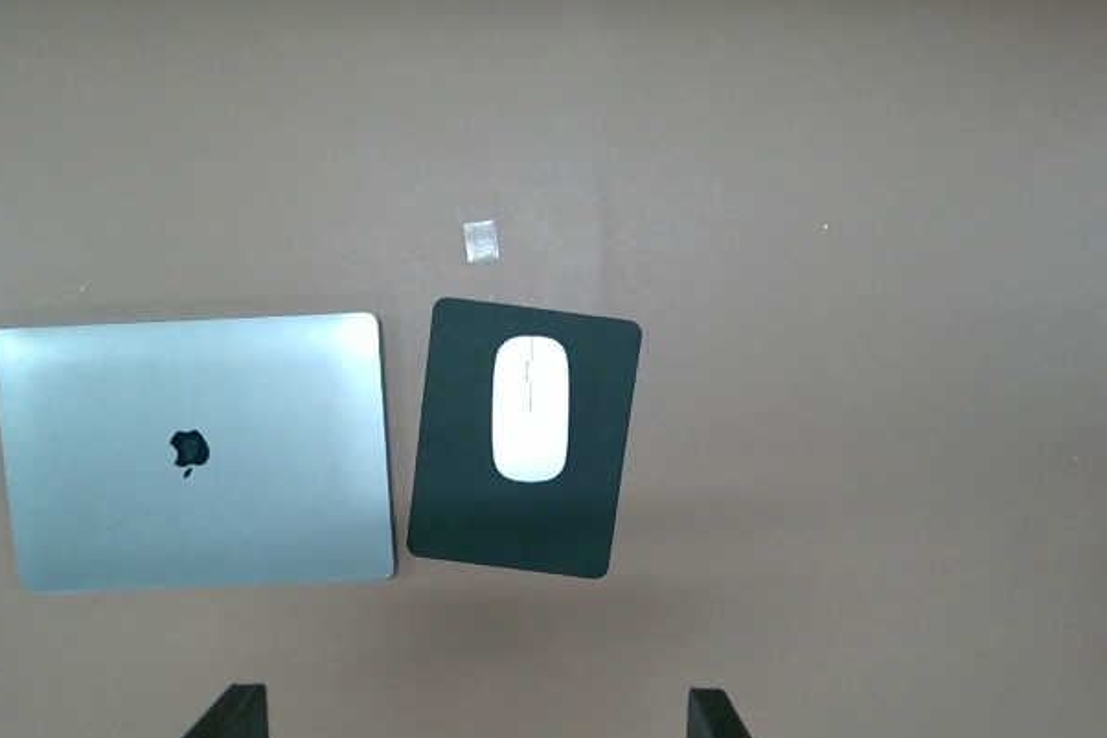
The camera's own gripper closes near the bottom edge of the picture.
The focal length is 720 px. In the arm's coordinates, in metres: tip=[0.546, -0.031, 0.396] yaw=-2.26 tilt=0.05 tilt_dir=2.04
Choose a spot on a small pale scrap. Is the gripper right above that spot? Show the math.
Small pale scrap: at (480, 243)
Where the gripper would land: (522, 445)
Gap right in the image ≈ -0.029 m
Gap up in the image ≈ 0.156 m
Image right, in the arm's axes = (cos(yaw), sin(yaw)) = (cos(-2.26), sin(-2.26)) = (-0.636, -0.772)
Image up, in the arm's axes = (-sin(yaw), cos(yaw)) = (0.772, -0.636)
Move = gap right × image right + gap up × image up = -0.029 × (-0.636, -0.772) + 0.156 × (0.772, -0.636) = (0.139, -0.077) m
Target = tip + move = (0.546, -0.031) + (0.139, -0.077) = (0.685, -0.108) m
Distance to move = √(0.139² + (-0.077)²) = 0.159 m
Lined up (within 0.02 m)? 0.159 ≥ 0.02, so no
